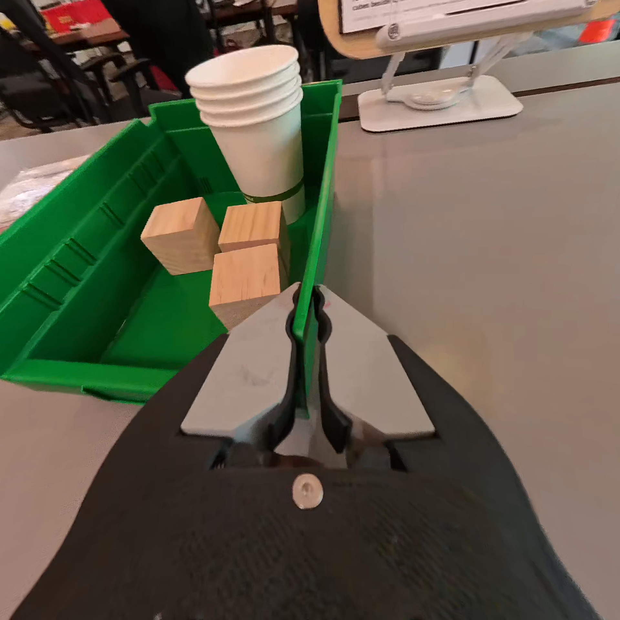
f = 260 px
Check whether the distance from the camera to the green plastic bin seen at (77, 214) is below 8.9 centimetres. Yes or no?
no
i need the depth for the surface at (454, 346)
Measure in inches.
7.6 inches
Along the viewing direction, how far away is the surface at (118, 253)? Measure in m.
0.239 metres
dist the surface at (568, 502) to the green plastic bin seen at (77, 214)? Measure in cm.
37.8 centimetres
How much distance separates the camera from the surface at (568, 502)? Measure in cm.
13.7 centimetres
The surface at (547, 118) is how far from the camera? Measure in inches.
13.9 inches
